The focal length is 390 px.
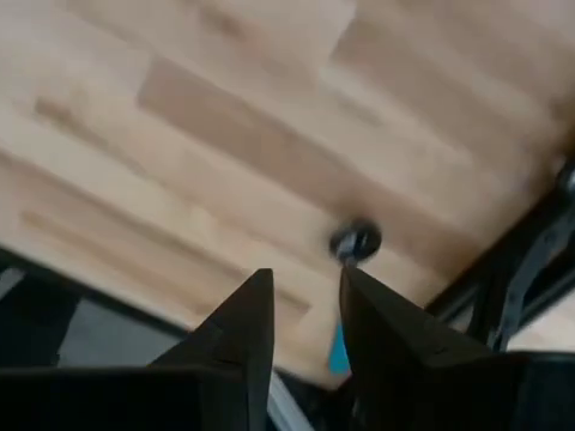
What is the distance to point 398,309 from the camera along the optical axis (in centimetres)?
7.8

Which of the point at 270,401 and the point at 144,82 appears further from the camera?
the point at 270,401

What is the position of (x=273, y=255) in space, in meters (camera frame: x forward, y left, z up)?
(0.342, 0.012, -0.035)

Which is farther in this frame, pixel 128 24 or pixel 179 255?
pixel 179 255

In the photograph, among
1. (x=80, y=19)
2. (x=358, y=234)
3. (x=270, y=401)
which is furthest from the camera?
(x=270, y=401)

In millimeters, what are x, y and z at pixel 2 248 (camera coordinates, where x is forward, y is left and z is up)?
(340, 260, -30)

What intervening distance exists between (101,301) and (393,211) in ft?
0.942

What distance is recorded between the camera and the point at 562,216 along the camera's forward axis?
11.48 inches

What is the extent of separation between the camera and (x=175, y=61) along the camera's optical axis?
0.862 feet

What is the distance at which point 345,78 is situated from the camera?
0.268 metres

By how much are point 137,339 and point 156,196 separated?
17.2 cm

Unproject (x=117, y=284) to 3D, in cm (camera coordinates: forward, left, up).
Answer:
(36.0, 16.1, -6.5)

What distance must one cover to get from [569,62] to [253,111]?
0.697ft

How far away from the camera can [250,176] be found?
0.305 m

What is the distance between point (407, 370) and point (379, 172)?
25.1cm

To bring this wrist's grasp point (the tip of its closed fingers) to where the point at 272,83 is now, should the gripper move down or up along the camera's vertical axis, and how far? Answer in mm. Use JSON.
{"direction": "up", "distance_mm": 111}

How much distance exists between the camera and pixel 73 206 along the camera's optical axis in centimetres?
31.9

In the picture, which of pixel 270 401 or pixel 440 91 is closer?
pixel 440 91

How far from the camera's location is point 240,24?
0.252m

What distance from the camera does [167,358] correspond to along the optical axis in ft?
0.197

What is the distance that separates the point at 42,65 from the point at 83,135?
0.054m

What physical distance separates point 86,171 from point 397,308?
0.969ft

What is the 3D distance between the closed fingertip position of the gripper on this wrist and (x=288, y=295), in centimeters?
26.0

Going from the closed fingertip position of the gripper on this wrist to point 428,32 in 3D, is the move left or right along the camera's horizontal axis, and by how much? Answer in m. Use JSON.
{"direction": "right", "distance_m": 0.085}

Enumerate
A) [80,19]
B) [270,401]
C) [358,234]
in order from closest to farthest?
[80,19] → [358,234] → [270,401]

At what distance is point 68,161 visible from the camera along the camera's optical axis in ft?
0.982

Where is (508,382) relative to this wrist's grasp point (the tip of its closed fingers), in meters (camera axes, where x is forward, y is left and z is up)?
(-0.069, -0.017, 0.002)
